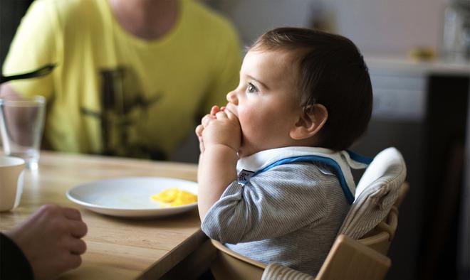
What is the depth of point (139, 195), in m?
1.102
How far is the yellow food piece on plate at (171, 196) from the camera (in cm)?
105.9
